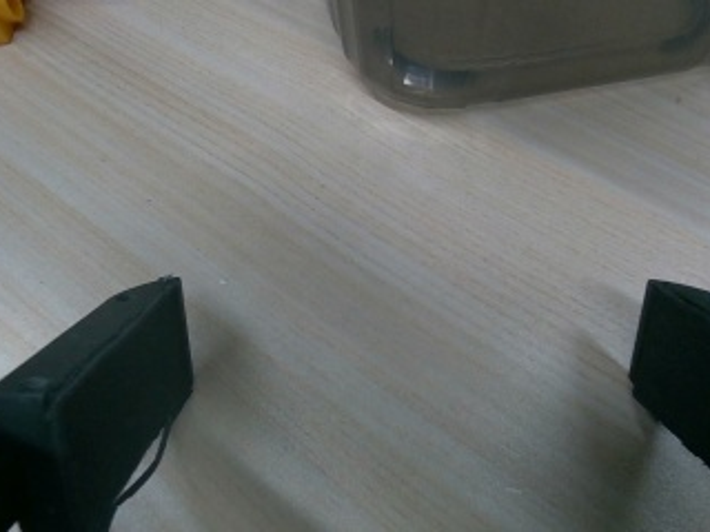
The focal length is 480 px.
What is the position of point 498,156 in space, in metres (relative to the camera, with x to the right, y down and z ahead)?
(0.037, -0.029, 0.124)

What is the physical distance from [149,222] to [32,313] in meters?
0.032

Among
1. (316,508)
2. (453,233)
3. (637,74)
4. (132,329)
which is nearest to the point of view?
(132,329)

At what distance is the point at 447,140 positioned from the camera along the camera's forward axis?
0.127 metres

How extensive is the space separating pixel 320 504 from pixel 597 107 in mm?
122

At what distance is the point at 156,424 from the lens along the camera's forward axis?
0.237 ft

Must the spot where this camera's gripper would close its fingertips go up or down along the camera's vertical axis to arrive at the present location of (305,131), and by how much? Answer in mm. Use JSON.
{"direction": "up", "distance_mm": 42}

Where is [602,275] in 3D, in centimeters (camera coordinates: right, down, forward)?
(5.6, 0.2, 10.8)

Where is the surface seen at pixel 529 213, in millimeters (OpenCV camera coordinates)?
(42, -13, 116)

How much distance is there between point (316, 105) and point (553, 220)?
0.070 m

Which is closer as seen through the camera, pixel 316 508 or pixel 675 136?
pixel 316 508

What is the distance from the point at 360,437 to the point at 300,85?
97mm

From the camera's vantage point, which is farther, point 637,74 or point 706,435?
point 637,74

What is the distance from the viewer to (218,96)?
0.136m

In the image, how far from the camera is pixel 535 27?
0.477 ft

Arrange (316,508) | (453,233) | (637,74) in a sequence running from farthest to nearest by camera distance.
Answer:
1. (637,74)
2. (453,233)
3. (316,508)

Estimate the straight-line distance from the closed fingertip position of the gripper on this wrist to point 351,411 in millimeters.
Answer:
30

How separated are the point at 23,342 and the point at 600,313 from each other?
0.124 meters

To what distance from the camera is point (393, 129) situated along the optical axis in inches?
5.08

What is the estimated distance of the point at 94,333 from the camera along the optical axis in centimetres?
6.3

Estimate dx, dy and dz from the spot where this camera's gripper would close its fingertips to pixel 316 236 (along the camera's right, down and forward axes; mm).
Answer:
(-21, -13, 2)

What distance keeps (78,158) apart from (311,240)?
67 mm

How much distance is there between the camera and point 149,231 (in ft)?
0.381

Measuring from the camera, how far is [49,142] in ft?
0.425

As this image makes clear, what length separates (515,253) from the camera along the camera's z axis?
4.36 inches

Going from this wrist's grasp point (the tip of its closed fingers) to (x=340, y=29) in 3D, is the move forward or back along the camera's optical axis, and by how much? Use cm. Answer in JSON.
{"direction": "forward", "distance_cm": 2.2}
